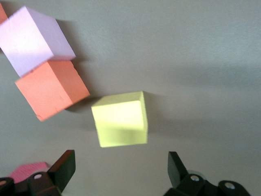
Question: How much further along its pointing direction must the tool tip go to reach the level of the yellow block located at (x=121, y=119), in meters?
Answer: 0.042

